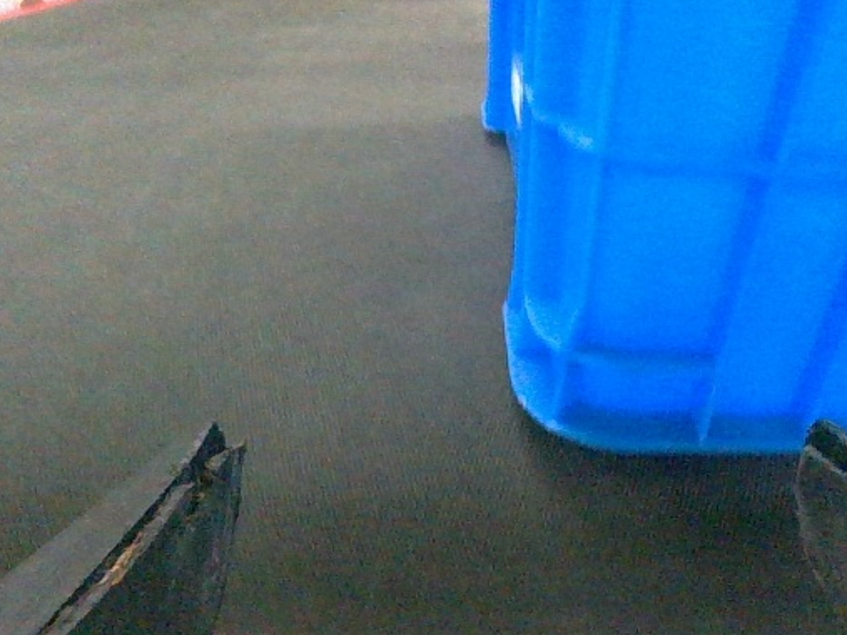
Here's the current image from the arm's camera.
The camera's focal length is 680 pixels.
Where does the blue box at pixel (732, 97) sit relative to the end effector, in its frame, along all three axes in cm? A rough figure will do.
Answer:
5 centimetres to the right, 3 centimetres up, 7 centimetres forward
